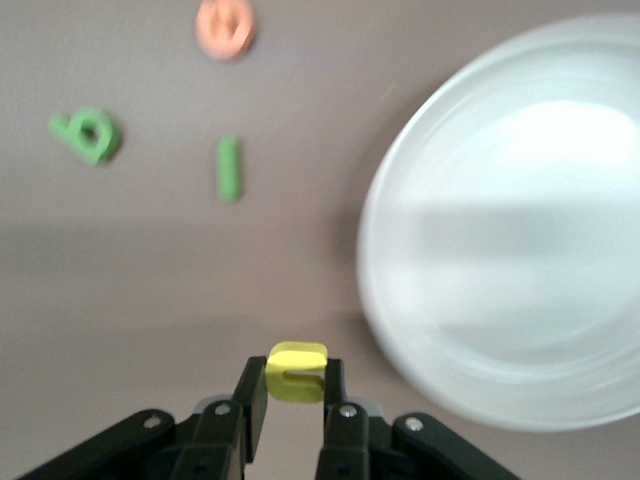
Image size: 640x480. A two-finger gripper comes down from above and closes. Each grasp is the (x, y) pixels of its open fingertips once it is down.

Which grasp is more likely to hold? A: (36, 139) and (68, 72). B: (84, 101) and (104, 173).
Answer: B

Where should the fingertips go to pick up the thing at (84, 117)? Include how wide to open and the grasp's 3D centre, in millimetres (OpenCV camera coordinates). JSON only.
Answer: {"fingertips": [[70, 160], [113, 95]], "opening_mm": 45, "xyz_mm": [-127, -62, 211]}

